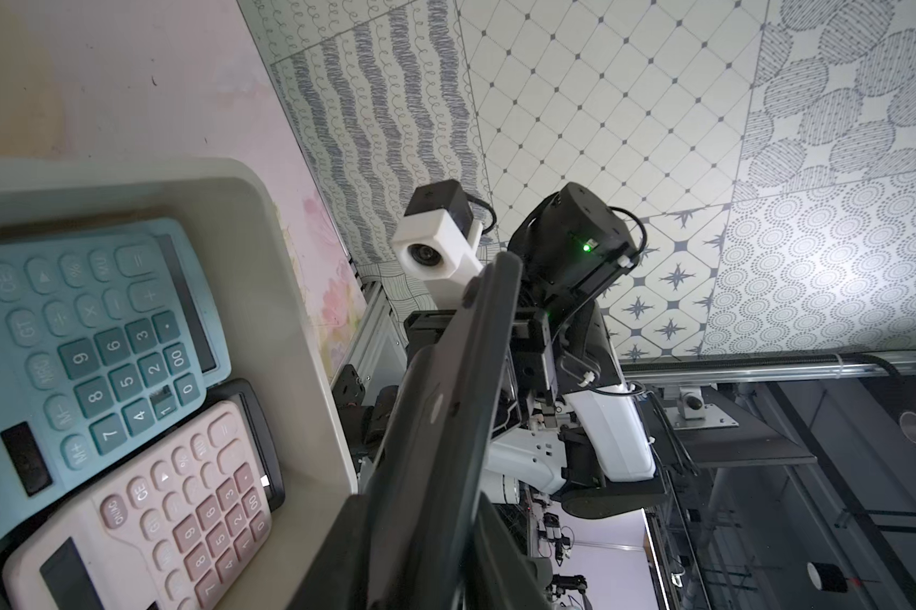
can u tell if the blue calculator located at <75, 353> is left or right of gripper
Left
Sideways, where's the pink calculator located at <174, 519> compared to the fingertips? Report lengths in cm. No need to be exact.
Left: 16cm
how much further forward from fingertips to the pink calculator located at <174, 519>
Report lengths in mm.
Roughly 88mm
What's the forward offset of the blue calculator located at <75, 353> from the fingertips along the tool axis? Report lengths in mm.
Roughly 100mm
